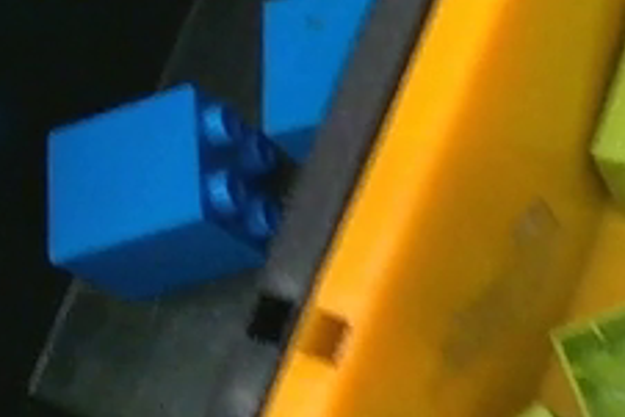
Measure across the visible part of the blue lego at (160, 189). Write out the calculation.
Physical size ≈ 4.3 cm
Edges: (136, 104), (187, 284)
Size in the image = √((187 - 136)² + (284 - 104)²) = 187 px
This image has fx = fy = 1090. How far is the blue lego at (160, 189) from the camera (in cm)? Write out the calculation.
Depth = focal length · physical size / size in the image = 1090 · 4.3 / 187 = 25.1 cm
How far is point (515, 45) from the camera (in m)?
0.162
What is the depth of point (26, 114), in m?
0.246
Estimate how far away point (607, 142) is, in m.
0.189
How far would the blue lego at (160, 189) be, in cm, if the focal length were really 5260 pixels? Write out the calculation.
Depth = focal length · physical size / size in the image = 5260 · 4.3 / 187 = 121.0 cm
